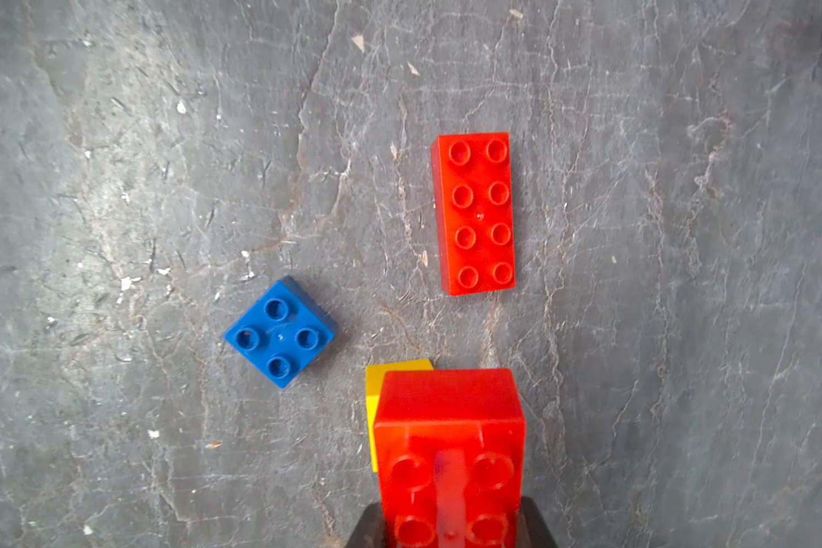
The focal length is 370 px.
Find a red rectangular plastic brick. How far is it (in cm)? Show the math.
Position in the image: (471, 158)
Edge pixels: (437, 216), (512, 212)
Span in the image = sqrt((512 - 437)^2 + (216 - 212)^2) = 75 px
Actual span ≈ 3.4 cm
Distance = focal length * actual span / span in the image = 370 * 3.4 / 75 = 16.8 cm
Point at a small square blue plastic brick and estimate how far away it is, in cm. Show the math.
Position in the image: (283, 331)
Edge pixels: (252, 363), (313, 302)
Span in the image = sqrt((313 - 252)^2 + (363 - 302)^2) = 86 px
Actual span ≈ 3.5 cm
Distance = focal length * actual span / span in the image = 370 * 3.5 / 86 = 15.1 cm
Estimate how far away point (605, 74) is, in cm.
18.3
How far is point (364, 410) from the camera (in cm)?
19.1
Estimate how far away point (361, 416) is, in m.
0.191
